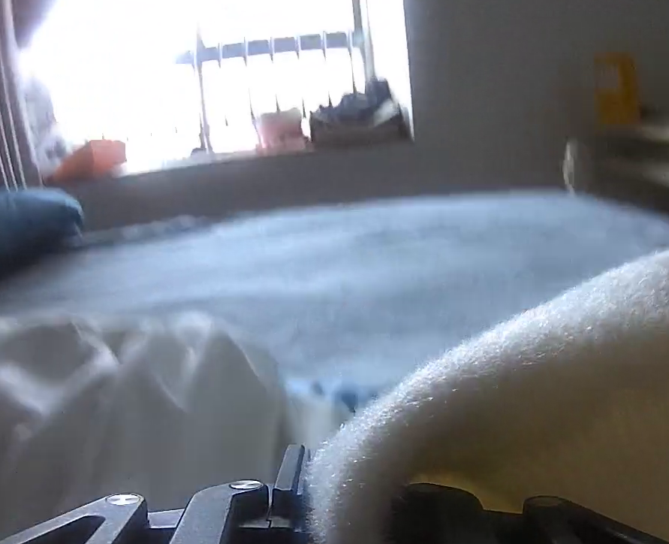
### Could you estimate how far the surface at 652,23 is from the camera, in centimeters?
174

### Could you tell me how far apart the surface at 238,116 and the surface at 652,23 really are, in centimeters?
176

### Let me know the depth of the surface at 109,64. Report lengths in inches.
85

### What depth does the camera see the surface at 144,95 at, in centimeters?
225

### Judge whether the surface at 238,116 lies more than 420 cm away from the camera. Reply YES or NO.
NO

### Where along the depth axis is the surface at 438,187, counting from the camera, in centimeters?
193

